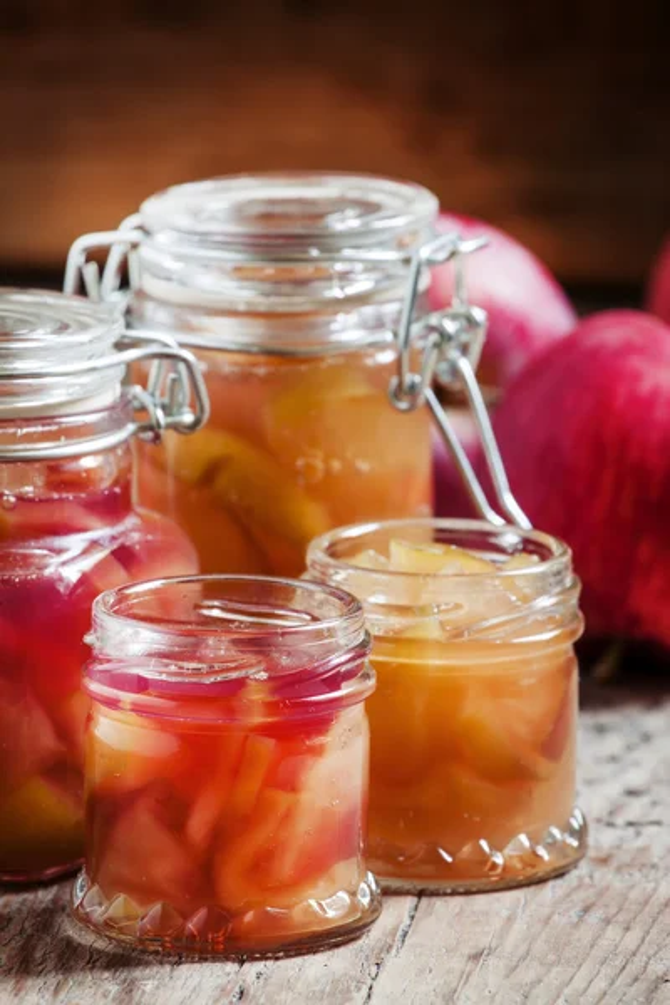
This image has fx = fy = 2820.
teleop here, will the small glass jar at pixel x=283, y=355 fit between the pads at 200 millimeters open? Yes.
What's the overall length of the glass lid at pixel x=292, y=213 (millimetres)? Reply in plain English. Along its longest axis, the glass lid at pixel x=292, y=213 measures 68 millimeters.
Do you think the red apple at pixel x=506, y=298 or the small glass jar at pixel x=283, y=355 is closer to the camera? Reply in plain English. Of the red apple at pixel x=506, y=298 and the small glass jar at pixel x=283, y=355, nearest the camera position is the small glass jar.
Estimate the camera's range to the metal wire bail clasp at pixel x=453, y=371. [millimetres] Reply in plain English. From the lens, the metal wire bail clasp at pixel x=453, y=371 is about 660 millimeters away.
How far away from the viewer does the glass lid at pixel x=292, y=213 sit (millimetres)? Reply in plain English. The camera's distance to the glass lid at pixel x=292, y=213 comes out to 658 millimeters.
